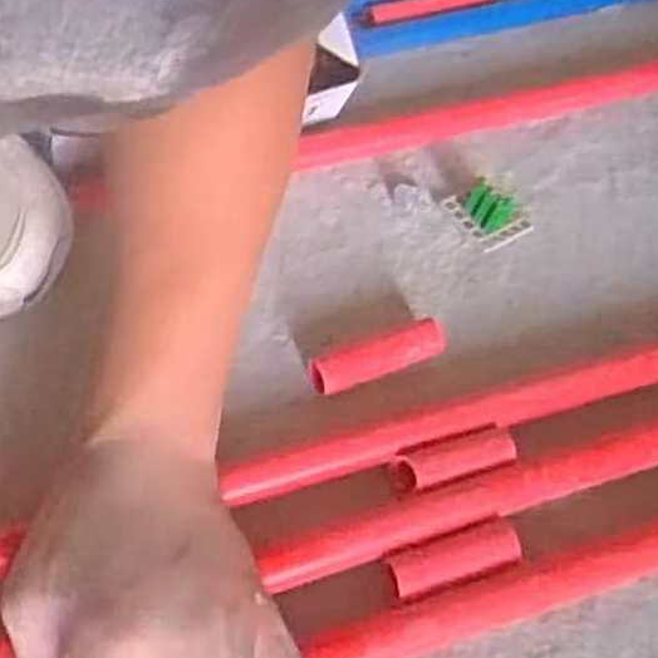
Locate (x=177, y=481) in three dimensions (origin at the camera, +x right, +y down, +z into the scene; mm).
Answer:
(-61, 60, 377)

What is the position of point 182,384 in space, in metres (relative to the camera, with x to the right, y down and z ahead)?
(-0.061, 0.022, 0.384)

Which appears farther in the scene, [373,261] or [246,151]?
[373,261]

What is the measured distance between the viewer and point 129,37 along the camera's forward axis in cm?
15.9

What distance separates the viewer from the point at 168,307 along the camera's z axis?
0.388 metres

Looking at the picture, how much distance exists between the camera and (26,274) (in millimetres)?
455

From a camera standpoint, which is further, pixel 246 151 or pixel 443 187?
pixel 443 187

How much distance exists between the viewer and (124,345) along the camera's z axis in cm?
38.8

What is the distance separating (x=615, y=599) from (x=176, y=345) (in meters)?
0.239

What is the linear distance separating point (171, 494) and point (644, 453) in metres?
0.230

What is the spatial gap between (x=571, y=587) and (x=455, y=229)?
0.208 m

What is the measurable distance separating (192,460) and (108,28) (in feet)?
0.831

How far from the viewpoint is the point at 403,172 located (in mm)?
574

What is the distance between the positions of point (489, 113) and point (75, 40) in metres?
0.481

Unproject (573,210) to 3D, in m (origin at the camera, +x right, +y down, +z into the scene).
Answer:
(0.149, -0.075, 0.591)

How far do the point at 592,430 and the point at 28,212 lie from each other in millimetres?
299

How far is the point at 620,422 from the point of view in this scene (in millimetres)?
484

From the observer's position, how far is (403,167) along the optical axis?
576 millimetres

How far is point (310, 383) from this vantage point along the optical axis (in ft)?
1.601

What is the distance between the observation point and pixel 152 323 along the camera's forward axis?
387 millimetres
